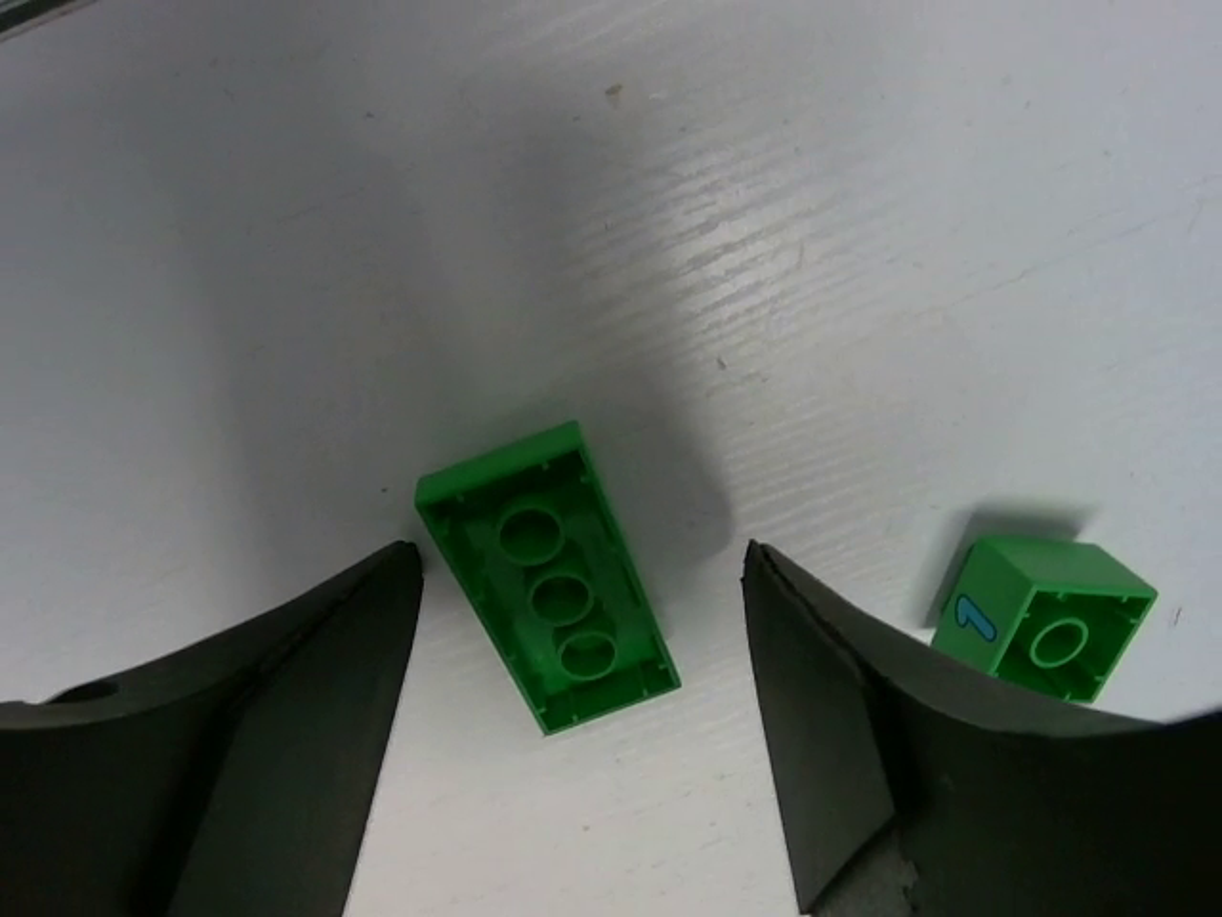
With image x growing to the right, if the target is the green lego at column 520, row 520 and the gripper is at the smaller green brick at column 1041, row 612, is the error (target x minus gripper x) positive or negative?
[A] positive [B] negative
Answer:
B
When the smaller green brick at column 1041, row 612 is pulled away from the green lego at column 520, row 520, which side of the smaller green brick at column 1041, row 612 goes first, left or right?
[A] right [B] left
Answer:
A
